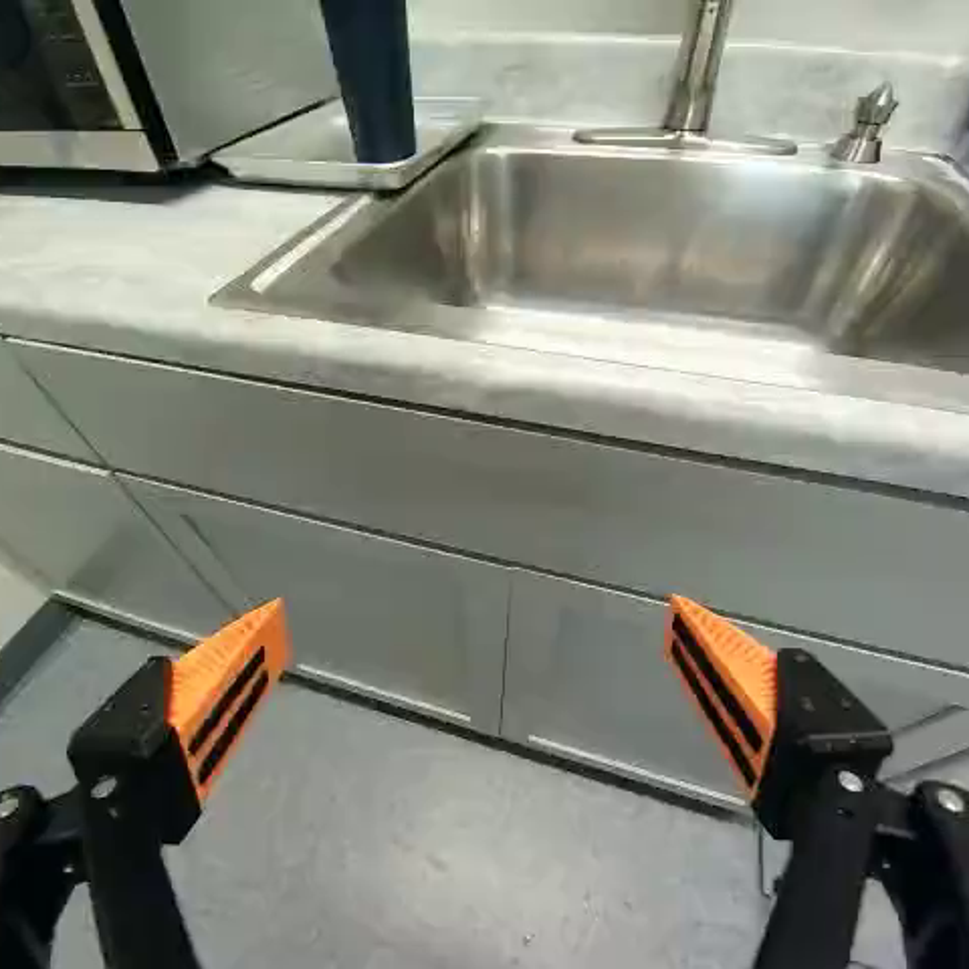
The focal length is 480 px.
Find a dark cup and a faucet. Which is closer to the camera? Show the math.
Dark cup: at (366, 29), depth ≈ 44.9 cm
Faucet: at (685, 126), depth ≈ 55.1 cm
Comparison: 44.9 < 55.1
Answer: dark cup
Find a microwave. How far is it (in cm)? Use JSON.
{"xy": [124, 85], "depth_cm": 40.8}
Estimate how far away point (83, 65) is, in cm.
40.2
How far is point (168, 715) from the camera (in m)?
0.12
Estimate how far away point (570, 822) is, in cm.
87.3
